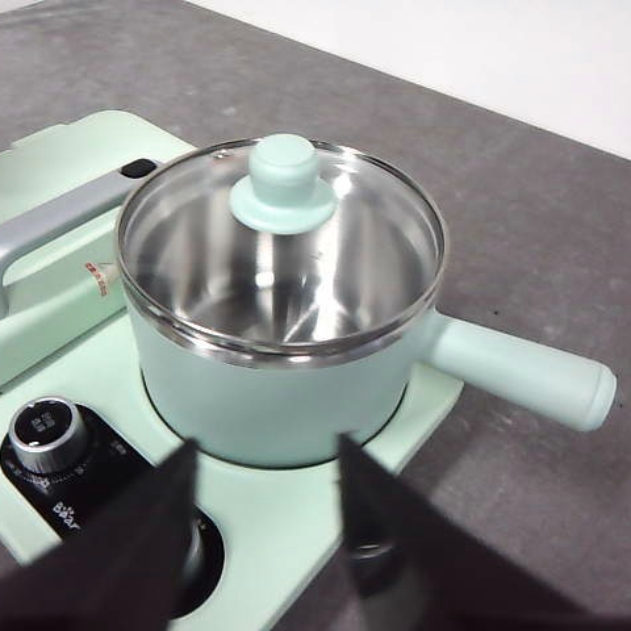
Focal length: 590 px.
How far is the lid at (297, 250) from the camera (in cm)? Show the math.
Actual size: about 15.1 cm
Opposite edges: (118, 250), (444, 250)
Size in the image = 444 - 118 = 326 px
Distance = focal length * actual size / size in the image = 590 * 15.1 / 326 = 27.3 cm
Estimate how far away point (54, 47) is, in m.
0.771
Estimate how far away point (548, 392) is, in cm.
25.9
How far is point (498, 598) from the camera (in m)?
0.068
